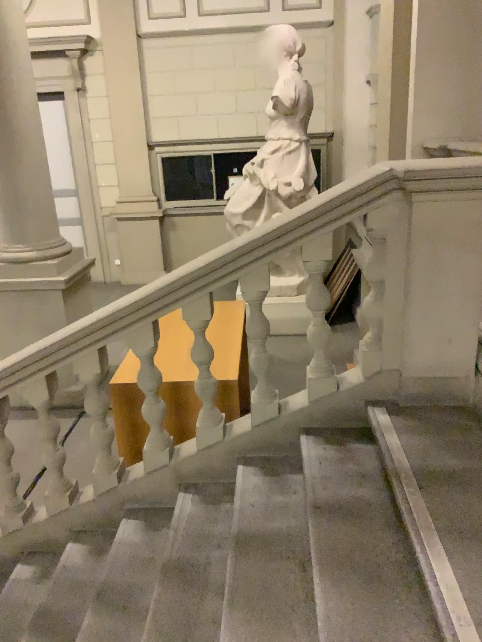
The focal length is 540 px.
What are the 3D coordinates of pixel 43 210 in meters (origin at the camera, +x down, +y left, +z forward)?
(-0.96, 1.82, 4.95)

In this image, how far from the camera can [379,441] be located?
217 cm

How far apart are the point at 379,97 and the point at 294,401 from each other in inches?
134

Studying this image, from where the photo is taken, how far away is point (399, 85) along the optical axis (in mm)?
4473

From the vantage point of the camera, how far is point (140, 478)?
107 inches

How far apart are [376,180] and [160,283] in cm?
103

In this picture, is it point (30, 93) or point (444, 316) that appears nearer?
point (444, 316)

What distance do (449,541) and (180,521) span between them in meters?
1.22

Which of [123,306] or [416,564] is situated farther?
[123,306]

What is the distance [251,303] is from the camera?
242 cm

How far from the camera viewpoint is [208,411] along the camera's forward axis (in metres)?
2.63

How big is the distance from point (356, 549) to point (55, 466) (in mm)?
1694

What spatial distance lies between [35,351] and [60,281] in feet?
8.49

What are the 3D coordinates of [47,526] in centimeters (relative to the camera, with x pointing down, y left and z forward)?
(112, 101, 281)

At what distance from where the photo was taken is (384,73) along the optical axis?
4.68 metres

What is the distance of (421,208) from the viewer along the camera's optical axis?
214cm

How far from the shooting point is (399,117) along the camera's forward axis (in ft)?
15.0

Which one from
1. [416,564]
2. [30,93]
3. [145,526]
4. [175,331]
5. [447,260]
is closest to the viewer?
[416,564]

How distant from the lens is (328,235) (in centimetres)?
226

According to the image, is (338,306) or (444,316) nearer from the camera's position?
(444,316)

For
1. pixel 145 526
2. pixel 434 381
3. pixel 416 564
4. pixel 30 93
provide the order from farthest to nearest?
1. pixel 30 93
2. pixel 145 526
3. pixel 434 381
4. pixel 416 564

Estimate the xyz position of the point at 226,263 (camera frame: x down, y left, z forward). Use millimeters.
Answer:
(-218, 60, 2303)

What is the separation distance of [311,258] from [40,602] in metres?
1.95
